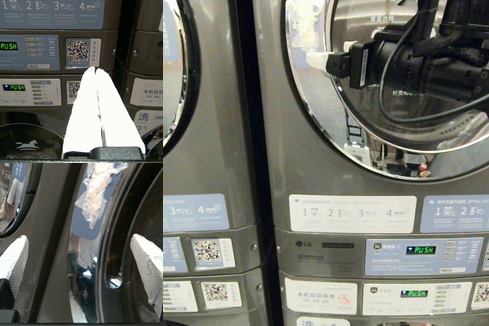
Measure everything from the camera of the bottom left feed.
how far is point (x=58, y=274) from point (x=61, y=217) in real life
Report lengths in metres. 0.144 m
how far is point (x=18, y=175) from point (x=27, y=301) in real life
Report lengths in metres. 0.363 m
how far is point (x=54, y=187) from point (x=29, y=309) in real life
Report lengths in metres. 0.361 m
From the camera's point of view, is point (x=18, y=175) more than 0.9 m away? no
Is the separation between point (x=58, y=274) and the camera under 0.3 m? no
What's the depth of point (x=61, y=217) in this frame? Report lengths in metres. 0.373 m
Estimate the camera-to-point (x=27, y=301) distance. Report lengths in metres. 0.428 m
